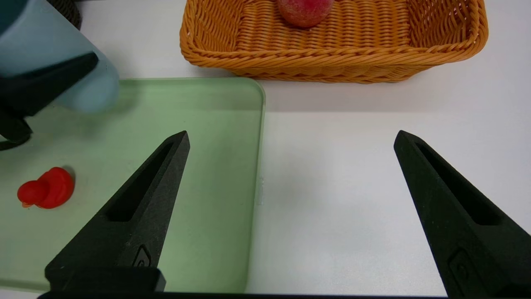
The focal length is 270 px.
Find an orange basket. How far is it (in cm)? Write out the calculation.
Location: (331, 62)
Endpoints: (179, 41), (486, 41)
Span in the image = 486 − 179 = 307 px
Actual span ≈ 29.1 cm
Depth = focal length × actual span ÷ span in the image = 270 × 29.1 ÷ 307 = 25.6 cm
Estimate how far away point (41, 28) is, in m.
0.198
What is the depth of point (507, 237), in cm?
6.4
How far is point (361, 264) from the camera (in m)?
0.269
